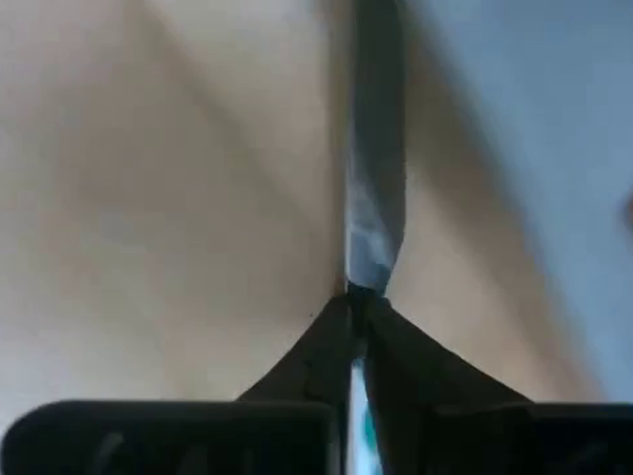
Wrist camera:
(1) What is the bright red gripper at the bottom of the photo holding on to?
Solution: The gripper is black, not red; it holds a narrow blade-like object.
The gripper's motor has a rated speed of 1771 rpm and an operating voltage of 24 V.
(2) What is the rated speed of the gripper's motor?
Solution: The gripper's motor has a rated speed of 1771 rpm.
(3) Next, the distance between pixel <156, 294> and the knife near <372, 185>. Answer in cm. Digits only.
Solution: 5.6
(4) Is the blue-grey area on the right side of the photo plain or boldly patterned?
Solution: Plain
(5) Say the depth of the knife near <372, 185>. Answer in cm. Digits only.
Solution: 10.1
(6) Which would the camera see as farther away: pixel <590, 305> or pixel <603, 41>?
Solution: pixel <590, 305>
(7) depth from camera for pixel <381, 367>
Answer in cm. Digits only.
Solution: 8.2
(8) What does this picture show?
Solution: A blurry close-up shows a dark gripper holding a long, narrow, shiny grey blade-like object over a beige surface, with a blue-grey area on the right.
